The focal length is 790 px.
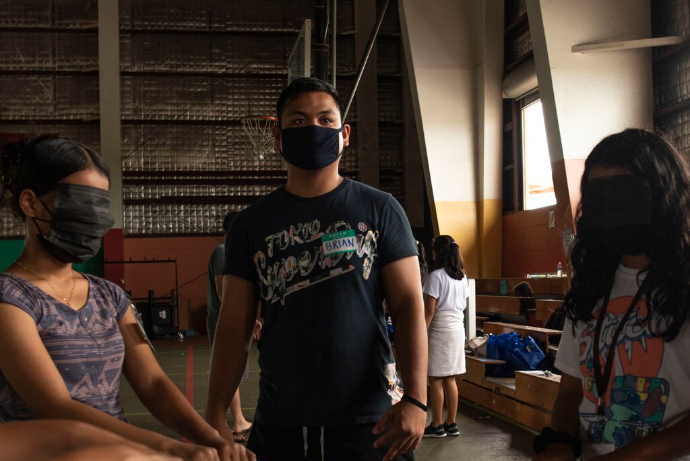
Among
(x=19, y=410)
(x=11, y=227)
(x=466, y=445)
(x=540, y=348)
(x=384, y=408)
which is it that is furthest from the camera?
(x=11, y=227)

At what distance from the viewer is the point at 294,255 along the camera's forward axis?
95.1 inches

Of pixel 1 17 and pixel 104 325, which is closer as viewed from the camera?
pixel 104 325

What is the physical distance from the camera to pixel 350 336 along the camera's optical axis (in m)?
2.34

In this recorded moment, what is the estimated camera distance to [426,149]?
13.7 m

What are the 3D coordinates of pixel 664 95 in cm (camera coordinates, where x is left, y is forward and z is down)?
(-408, 1005, -171)

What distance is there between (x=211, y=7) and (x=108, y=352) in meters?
16.8

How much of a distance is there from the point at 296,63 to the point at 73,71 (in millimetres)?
8222

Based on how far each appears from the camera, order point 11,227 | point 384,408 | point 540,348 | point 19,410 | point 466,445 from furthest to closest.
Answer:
point 11,227 → point 540,348 → point 466,445 → point 384,408 → point 19,410

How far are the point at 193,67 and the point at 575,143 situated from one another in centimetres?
1041

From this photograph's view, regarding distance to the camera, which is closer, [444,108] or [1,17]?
[444,108]

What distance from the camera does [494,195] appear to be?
45.5 feet

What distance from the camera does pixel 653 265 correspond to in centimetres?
177

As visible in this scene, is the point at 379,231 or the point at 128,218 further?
the point at 128,218

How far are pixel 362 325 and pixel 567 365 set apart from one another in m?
0.68

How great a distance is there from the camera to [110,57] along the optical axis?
17274mm

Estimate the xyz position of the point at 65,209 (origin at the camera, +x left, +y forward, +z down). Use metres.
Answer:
(0.67, 1.93, -0.05)

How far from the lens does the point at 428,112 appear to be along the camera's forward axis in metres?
13.7

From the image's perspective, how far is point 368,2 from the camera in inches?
701

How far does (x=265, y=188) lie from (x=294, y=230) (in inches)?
601

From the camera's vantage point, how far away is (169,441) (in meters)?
1.47

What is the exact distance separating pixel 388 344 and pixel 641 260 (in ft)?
2.87

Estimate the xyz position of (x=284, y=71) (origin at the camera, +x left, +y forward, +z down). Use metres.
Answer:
(1.28, 17.59, -3.39)
